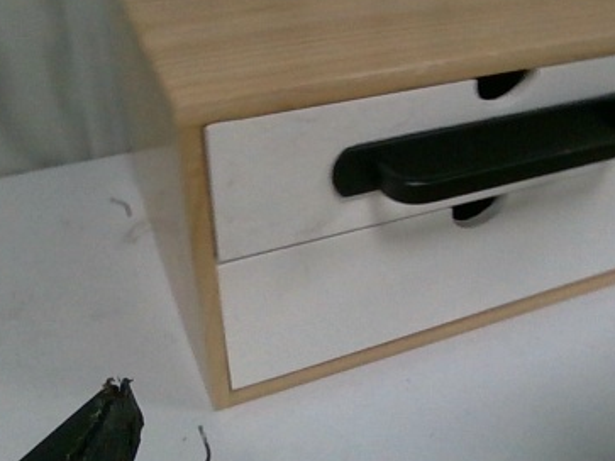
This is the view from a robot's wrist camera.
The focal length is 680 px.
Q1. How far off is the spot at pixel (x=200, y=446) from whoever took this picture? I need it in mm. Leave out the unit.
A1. 393

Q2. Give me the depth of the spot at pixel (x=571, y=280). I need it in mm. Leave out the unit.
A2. 478

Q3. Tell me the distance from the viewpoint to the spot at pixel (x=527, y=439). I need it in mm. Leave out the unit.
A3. 399

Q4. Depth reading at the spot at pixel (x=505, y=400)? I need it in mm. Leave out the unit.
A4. 421

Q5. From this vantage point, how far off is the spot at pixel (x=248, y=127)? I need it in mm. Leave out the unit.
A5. 298

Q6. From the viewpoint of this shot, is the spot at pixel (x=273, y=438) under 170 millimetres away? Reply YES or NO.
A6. NO

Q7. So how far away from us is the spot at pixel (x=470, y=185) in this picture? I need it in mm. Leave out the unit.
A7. 334

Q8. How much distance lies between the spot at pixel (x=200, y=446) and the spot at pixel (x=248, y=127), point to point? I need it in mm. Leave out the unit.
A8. 198

